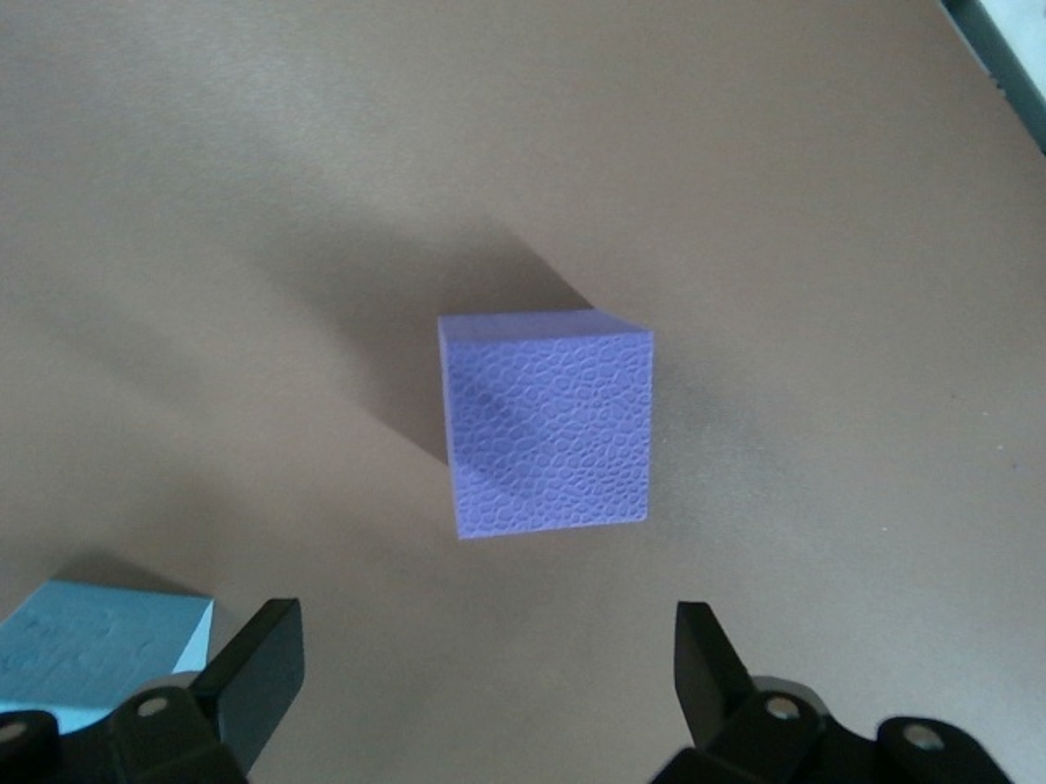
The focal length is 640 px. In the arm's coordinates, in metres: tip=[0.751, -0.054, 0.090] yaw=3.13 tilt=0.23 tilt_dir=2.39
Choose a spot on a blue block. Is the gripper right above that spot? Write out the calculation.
Blue block: pixel (82, 645)
Where the gripper would land: (461, 499)
Gap right in the image: about -0.129 m
Gap up in the image: about -0.025 m
Image right, in the arm's axes = (cos(yaw), sin(yaw)) = (cos(3.13), sin(3.13)) = (-1.000, 0.012)
Image up, in the arm's axes = (-sin(yaw), cos(yaw)) = (-0.012, -1.000)
Move = gap right * image right + gap up * image up = -0.129 * (-1.000, 0.012) + (-0.025) * (-0.012, -1.000) = (0.129, 0.023) m
Target = tip + move = (0.751, -0.054) + (0.129, 0.023) = (0.880, -0.031) m
Distance to move = sqrt(0.129^2 + 0.023^2) = 0.131 m
Lined up (within 0.02 m)? 0.131 >= 0.02, so no
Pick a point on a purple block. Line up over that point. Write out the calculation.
Purple block: pixel (546, 391)
Where the gripper would land: (461, 499)
Gap right in the image: about 0.023 m
Gap up in the image: about 0.057 m
Image right, in the arm's axes = (cos(yaw), sin(yaw)) = (cos(3.13), sin(3.13)) = (-1.000, 0.012)
Image up, in the arm's axes = (-sin(yaw), cos(yaw)) = (-0.012, -1.000)
Move = gap right * image right + gap up * image up = 0.023 * (-1.000, 0.012) + 0.057 * (-0.012, -1.000) = (-0.024, -0.057) m
Target = tip + move = (0.751, -0.054) + (-0.024, -0.057) = (0.727, -0.111) m
Distance to move = sqrt((-0.024)^2 + (-0.057)^2) = 0.062 m
Already lined up (within 0.02 m)? 0.062 >= 0.02, so no
